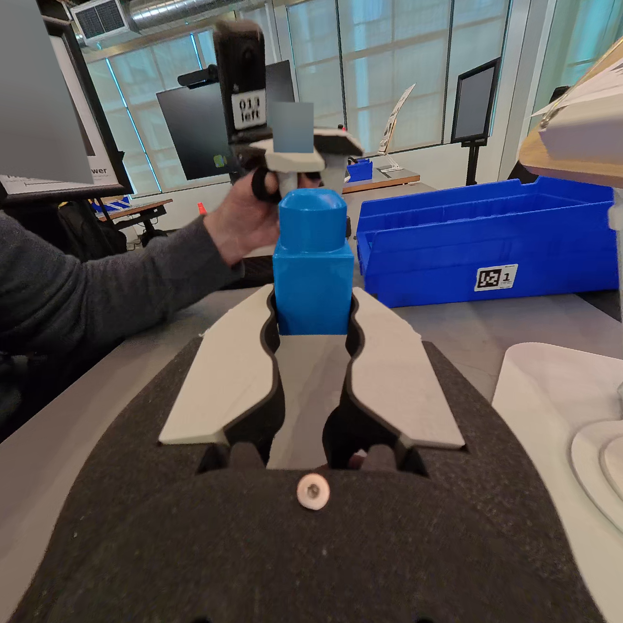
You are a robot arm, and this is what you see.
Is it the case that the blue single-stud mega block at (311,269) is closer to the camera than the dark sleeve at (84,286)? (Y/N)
Y
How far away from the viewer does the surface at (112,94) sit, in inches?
173.4 inches
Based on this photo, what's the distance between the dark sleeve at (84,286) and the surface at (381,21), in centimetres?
529.2 centimetres
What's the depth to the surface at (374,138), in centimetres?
433.2 centimetres
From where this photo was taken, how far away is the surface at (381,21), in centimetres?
360.8 centimetres
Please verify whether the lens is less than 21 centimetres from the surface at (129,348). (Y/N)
N
